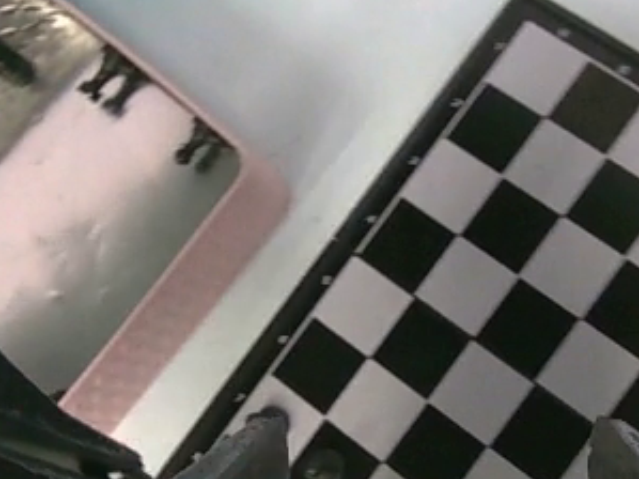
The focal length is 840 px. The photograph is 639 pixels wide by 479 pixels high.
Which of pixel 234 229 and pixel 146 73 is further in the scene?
pixel 146 73

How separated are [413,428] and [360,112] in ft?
0.49

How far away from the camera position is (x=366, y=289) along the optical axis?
14.04 inches

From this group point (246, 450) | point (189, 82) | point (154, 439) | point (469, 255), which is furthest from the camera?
point (189, 82)

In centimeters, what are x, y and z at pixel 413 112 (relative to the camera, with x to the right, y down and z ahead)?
(4.3, -5.7, 38.7)

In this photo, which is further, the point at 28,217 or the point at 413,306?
the point at 28,217

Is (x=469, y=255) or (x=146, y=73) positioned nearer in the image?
(x=469, y=255)

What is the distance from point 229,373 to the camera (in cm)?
38.3

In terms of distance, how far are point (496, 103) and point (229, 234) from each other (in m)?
0.13

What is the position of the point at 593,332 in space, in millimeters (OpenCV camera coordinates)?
(109, 37, 323)

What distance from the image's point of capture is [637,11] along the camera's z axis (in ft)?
1.20

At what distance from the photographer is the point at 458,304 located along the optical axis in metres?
0.34

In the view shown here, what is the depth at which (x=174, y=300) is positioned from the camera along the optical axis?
36.4 centimetres

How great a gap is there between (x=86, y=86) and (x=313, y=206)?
13.4cm

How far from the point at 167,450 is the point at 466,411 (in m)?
0.14

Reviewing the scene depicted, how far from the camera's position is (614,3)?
1.213 ft

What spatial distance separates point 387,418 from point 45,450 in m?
0.16

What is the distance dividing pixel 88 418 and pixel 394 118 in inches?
7.39

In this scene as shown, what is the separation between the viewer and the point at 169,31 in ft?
1.44

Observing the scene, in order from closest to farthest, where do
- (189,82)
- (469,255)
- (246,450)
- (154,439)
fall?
(246,450)
(469,255)
(154,439)
(189,82)

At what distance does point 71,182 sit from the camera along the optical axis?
435mm

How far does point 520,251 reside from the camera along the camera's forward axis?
34.1cm

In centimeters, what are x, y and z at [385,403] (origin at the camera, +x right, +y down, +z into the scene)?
(2.7, 6.7, 34.1)
